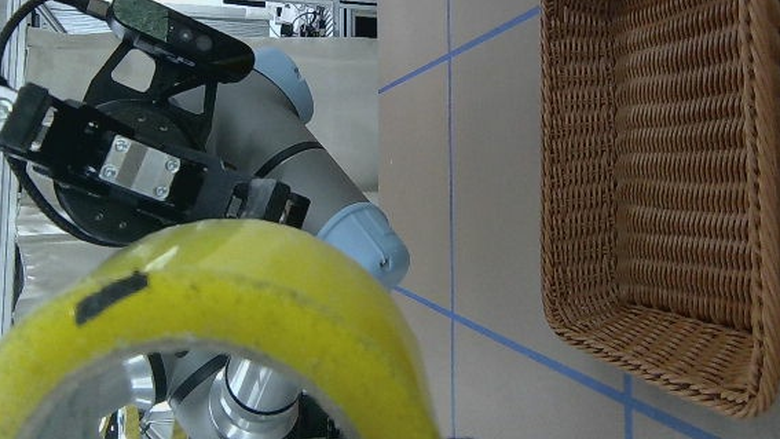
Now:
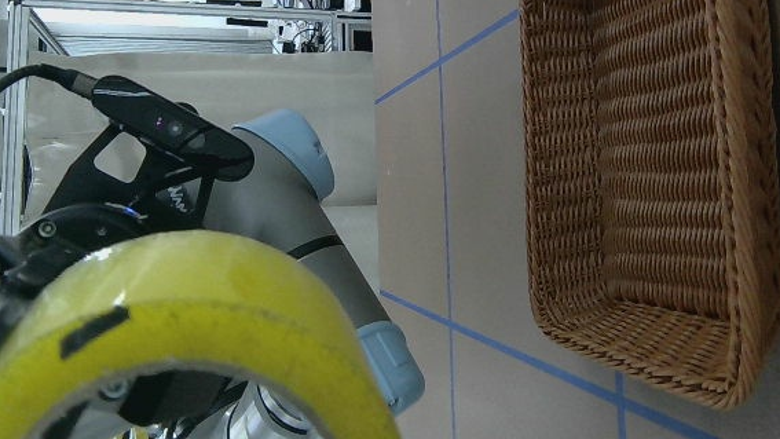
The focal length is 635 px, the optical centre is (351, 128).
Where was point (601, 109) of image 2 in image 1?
[620, 115]
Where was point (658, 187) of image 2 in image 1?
[676, 196]
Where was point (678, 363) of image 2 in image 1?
[695, 371]
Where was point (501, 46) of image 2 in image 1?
[514, 44]
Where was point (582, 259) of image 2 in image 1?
[595, 262]
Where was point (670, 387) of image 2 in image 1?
[687, 395]
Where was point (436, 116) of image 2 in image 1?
[444, 109]
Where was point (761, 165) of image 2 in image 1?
out of view
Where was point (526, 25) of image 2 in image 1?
[546, 28]
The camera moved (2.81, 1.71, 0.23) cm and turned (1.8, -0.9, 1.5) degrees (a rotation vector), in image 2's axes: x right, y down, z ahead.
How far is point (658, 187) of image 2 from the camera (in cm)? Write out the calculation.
In image 1: (676, 196)
Lens distortion: small
Without the rotation = (676, 196) rotated by (-1.8, 0.9, -1.5) degrees = (692, 208)
Shift in x = 692 − 658 = 34 px
Pixels from centre = 692 − 351 = 341 px
Depth = (focal length × move right − pixels from centre × move ahead) ÷ shift = (635 × 2.81 − 341 × 0.23) ÷ 34 = (1784.35 − 78.43) ÷ 34 = 1705.92 ÷ 34 = 50.2 cm
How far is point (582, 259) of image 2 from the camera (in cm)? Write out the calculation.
In image 1: (595, 262)
Lens distortion: small
Without the rotation = (595, 262) rotated by (-1.8, 0.9, -1.5) degrees = (612, 277)
Shift in x = 612 − 582 = 30 px
Pixels from centre = 612 − 351 = 261 px
Depth = (focal length × move right − pixels from centre × move ahead) ÷ shift = (635 × 2.81 − 261 × 0.23) ÷ 30 = (1784.35 − 60.03) ÷ 30 = 1724.32 ÷ 30 = 57.5 cm
